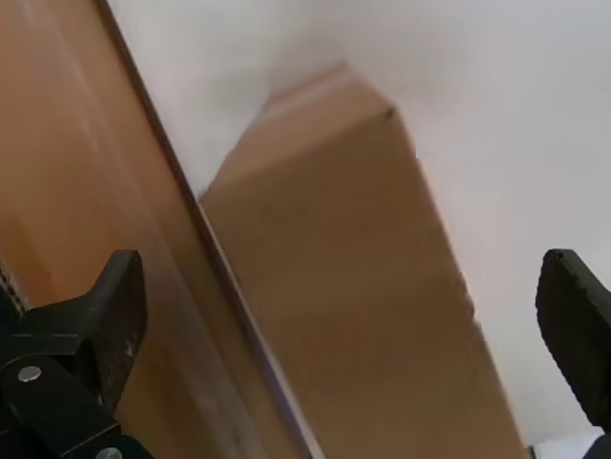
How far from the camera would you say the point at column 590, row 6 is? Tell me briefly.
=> Somewhere near 32.8 centimeters.
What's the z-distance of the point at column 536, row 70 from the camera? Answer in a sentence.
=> The depth is 33.7 centimeters.
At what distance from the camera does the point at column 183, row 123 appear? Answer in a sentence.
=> I'd say 34.3 centimeters.
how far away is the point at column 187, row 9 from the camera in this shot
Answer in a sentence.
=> It's about 31.9 centimeters away.
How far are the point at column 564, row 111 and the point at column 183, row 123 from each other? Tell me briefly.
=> Approximately 21.2 centimeters.
